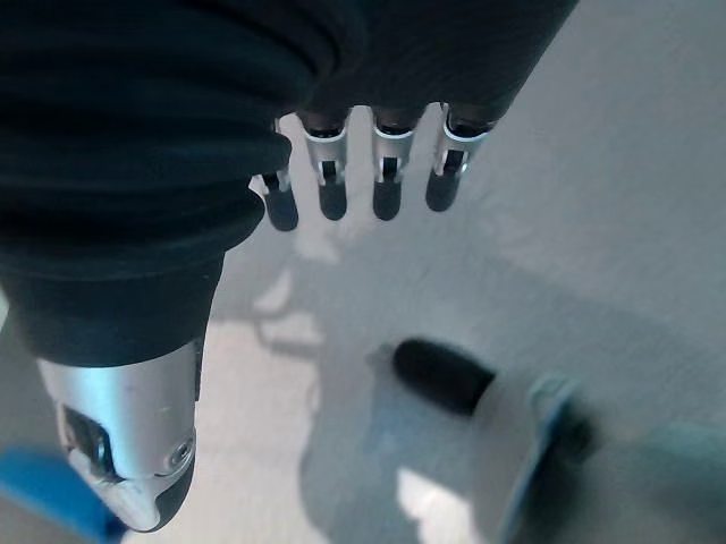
**How distant is point column 531, row 210 from point column 424, row 423?
A: 19 inches
B: 12 inches
C: 30 inches
D: 46 inches**
B: 12 inches

**I'd like the distance from the camera to point column 424, row 423.
A: 3 inches
B: 17 inches
C: 10 inches
D: 5 inches**
B: 17 inches

**Which is closer to where the photo was taken from, point column 531, row 210 or point column 168, row 273?
A: point column 168, row 273
B: point column 531, row 210**
A: point column 168, row 273

**What distance separates point column 225, row 433 from the camera?
A: 18 inches
B: 13 inches**
A: 18 inches

**Camera-to-point column 326, row 491 range?
A: 33 inches
B: 17 inches
C: 126 inches
D: 65 inches**
B: 17 inches

**Less than 13 inches between the lens and point column 430, row 465?
A: No
B: Yes**
A: No

